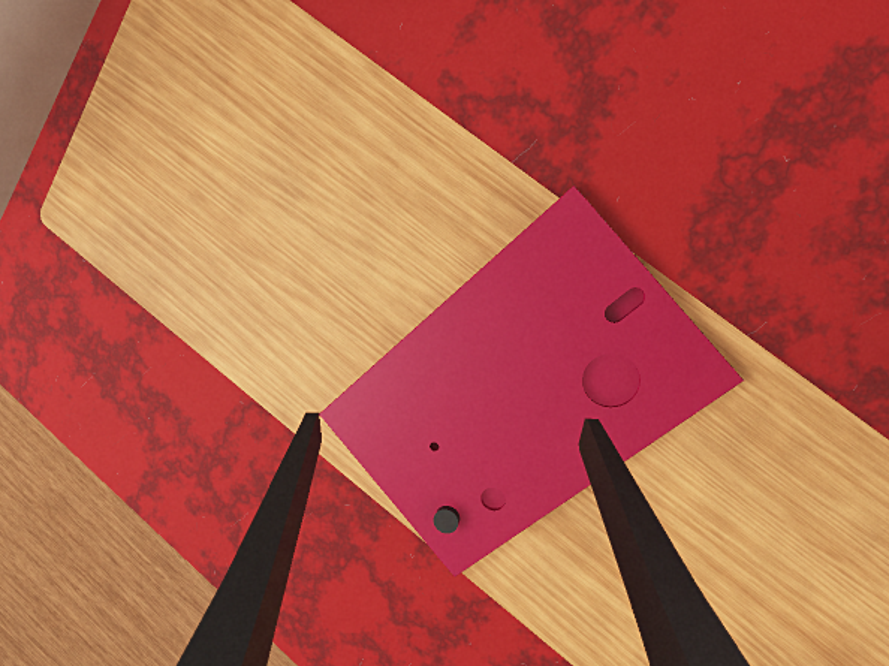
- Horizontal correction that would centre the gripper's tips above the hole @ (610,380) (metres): 0.07 metres
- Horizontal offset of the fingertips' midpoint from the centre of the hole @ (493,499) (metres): 0.10 metres
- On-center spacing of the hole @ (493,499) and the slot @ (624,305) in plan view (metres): 0.15 metres
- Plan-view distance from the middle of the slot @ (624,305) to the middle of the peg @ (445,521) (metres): 0.18 metres
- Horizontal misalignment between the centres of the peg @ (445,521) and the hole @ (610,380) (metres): 0.14 metres
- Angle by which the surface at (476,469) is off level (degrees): 0°
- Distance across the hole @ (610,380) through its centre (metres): 0.03 metres
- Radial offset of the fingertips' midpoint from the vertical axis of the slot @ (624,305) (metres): 0.07 metres
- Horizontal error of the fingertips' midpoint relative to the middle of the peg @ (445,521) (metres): 0.12 metres
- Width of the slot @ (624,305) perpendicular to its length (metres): 0.01 metres
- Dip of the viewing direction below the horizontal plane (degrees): 76°
